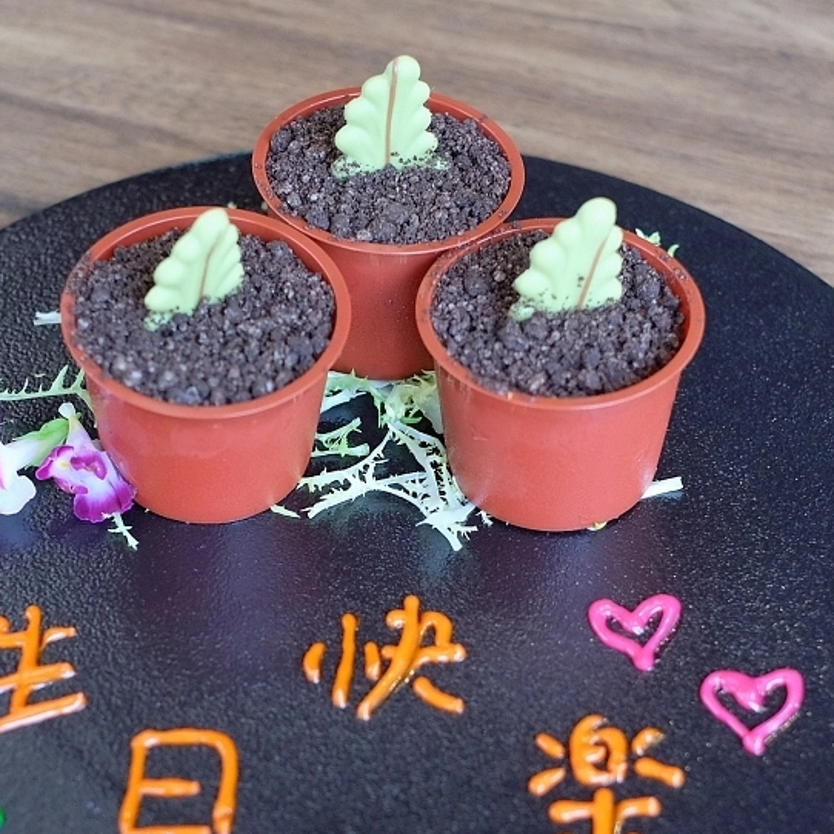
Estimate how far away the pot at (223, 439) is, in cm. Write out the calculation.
Opposite edges: (207, 205), (207, 524)
Physical span ≈ 8.0 cm
Span in the image = 524 - 205 = 319 px
Focal length ≈ 2310 px
Distance = focal length · physical span / span in the image = 2310 · 8.0 / 319 = 57.9 cm
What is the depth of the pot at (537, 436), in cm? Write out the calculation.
Opposite edges: (559, 218), (559, 531)
Physical span ≈ 7.9 cm
Span in the image = 531 - 218 = 313 px
Distance = focal length · physical span / span in the image = 2310 · 7.9 / 313 = 58.3 cm
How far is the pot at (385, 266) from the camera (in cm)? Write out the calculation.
Opposite edges: (359, 87), (359, 375)
Physical span ≈ 7.7 cm
Span in the image = 375 - 87 = 288 px
Distance = focal length · physical span / span in the image = 2310 · 7.7 / 288 = 61.8 cm
